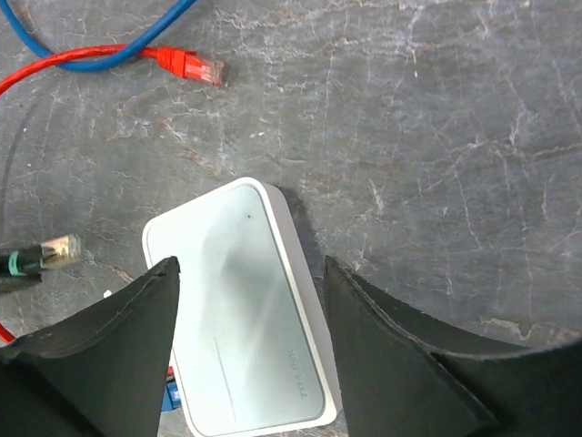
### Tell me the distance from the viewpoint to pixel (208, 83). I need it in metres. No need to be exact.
Looks like 0.20 m.

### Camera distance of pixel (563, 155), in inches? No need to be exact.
I'd estimate 6 in.

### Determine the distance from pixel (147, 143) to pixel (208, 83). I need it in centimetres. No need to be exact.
About 5 cm.

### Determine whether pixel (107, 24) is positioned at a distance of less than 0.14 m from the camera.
no

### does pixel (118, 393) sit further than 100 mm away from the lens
no

